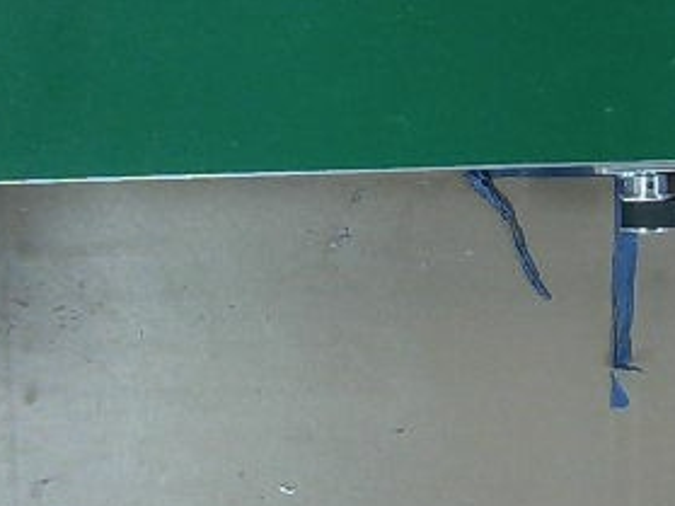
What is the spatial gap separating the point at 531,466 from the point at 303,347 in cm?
10.7

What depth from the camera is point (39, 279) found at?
477 millimetres

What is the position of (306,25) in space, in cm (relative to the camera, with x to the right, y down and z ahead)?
(-1.1, -7.8, 38.7)

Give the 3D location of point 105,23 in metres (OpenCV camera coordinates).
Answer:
(-0.078, -0.078, 0.394)

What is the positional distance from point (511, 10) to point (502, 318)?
0.450 ft

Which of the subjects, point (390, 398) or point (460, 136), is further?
point (390, 398)

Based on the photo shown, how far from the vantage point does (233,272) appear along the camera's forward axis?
0.469 m

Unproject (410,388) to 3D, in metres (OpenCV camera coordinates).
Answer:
(0.030, 0.056, 0.468)

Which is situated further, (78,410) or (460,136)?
(78,410)

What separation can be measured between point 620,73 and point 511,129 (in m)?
0.042

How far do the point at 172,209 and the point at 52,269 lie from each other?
0.181 ft

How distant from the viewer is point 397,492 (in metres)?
0.473

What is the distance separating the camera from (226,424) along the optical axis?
476mm

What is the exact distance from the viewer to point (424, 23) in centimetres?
38.3

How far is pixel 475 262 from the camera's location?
459 millimetres

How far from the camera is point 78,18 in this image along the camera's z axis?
395 mm

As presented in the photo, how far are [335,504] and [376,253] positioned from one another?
0.351 feet

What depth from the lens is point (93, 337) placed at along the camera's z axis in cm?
47.8

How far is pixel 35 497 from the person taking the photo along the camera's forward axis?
0.487 meters

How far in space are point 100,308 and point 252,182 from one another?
8.1 cm
